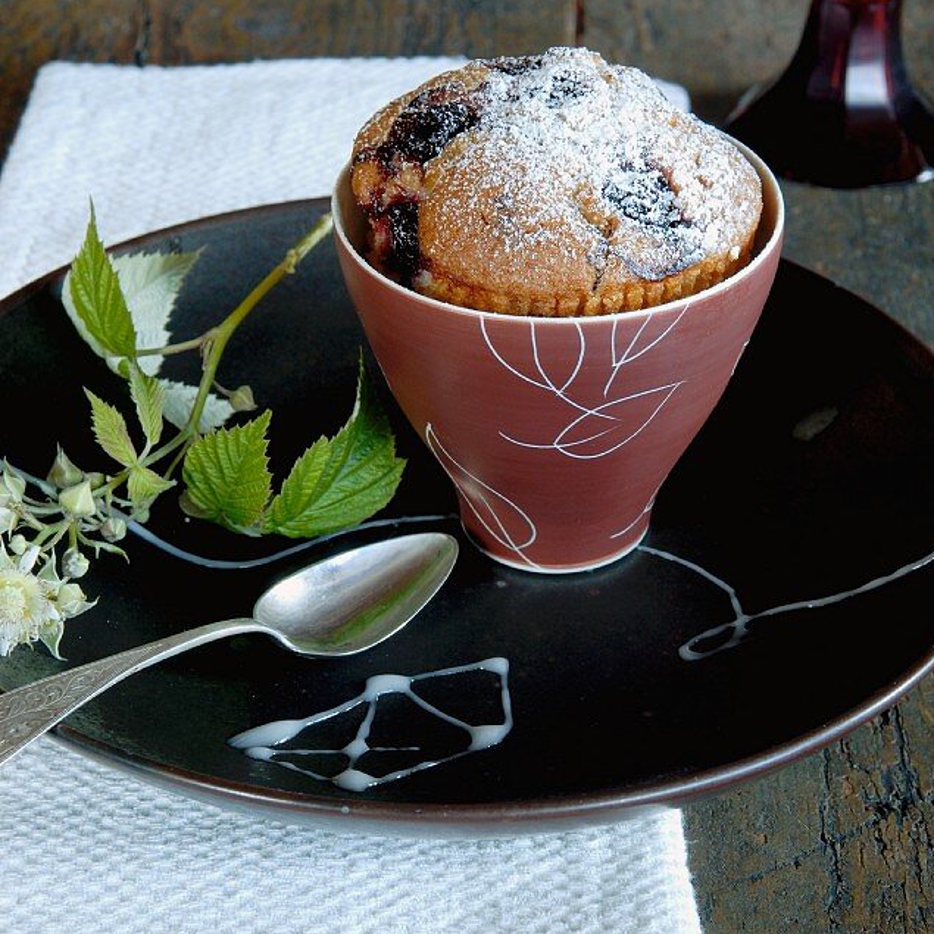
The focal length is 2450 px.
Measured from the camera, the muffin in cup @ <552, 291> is 42.2cm away.
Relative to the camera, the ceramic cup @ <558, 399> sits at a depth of 43.0cm.
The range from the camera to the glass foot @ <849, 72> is 63.4cm.
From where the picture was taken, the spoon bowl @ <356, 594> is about 44.8cm away.
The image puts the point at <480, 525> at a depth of 46.4cm.
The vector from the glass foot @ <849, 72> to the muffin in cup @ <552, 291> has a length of 24.0cm.
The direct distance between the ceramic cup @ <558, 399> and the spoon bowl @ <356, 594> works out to 5.3cm.
